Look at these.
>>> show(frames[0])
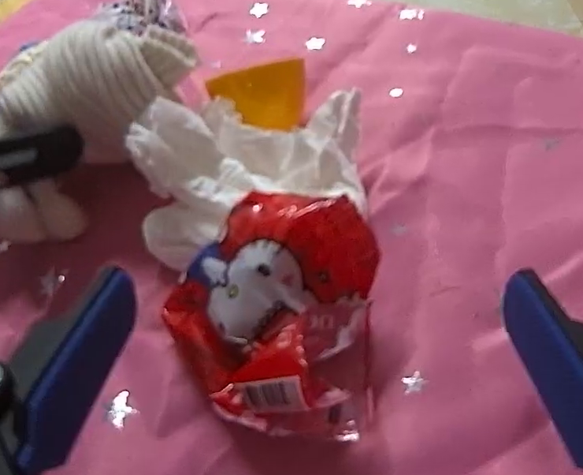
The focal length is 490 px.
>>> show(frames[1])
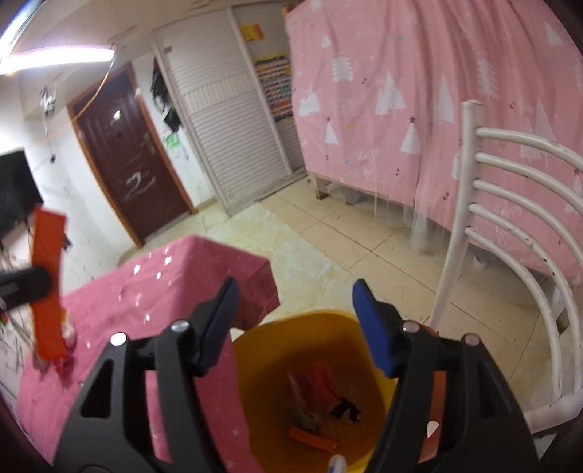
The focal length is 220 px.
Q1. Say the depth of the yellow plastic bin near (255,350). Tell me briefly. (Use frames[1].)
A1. 27.7 cm from the camera.

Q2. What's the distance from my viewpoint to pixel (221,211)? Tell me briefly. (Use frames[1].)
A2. Looks like 223.9 cm.

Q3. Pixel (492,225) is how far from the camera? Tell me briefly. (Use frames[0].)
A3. Estimated at 15.8 cm.

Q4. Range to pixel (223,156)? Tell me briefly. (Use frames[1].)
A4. Approximately 182.4 cm.

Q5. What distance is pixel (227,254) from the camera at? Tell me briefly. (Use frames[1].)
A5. About 34.9 cm from the camera.

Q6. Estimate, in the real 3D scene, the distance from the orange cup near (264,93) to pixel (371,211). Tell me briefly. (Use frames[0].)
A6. About 6.0 cm apart.

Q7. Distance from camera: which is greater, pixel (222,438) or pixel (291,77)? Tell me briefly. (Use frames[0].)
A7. Looks like pixel (291,77).

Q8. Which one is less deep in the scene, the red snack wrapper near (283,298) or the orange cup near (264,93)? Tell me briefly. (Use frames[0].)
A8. I'd say the red snack wrapper.

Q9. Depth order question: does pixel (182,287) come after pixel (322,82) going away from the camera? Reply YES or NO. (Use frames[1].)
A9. NO

